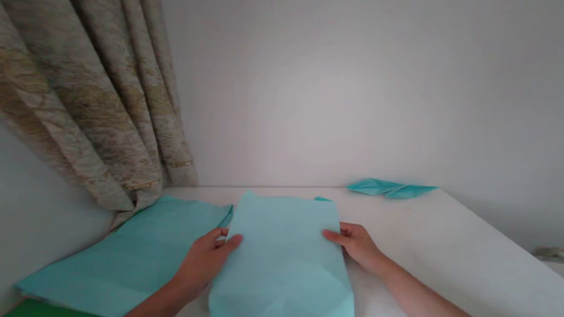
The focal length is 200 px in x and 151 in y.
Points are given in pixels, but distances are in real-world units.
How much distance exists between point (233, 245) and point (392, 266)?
0.267 m

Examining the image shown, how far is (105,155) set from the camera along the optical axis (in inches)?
15.20

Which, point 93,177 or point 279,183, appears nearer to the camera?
point 93,177

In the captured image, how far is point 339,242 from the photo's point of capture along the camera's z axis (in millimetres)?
349

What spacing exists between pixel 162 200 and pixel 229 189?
0.186 m

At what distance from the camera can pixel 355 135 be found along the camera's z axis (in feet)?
1.941

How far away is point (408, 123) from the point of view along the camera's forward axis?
0.610m

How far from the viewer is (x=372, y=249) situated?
332mm

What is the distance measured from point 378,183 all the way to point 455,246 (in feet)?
0.877

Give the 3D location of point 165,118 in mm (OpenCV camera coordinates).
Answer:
(-260, -120, 460)

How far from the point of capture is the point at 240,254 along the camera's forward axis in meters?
0.329

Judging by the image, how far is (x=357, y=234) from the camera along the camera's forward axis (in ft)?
1.151

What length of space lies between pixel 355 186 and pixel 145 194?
574 mm

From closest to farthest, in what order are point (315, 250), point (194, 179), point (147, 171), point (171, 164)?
point (315, 250)
point (147, 171)
point (171, 164)
point (194, 179)

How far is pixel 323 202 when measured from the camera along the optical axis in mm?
429

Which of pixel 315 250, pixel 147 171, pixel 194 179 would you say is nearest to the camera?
pixel 315 250

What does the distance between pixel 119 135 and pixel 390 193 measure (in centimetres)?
68.6

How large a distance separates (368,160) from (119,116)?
2.025 feet

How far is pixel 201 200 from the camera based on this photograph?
0.580 m

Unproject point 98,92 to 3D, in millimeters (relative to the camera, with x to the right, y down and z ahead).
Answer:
(-271, -129, 311)

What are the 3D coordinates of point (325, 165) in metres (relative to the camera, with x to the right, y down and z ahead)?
(0.140, 0.030, 0.609)

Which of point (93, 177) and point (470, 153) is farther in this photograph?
point (470, 153)

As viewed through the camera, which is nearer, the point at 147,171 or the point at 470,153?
the point at 147,171
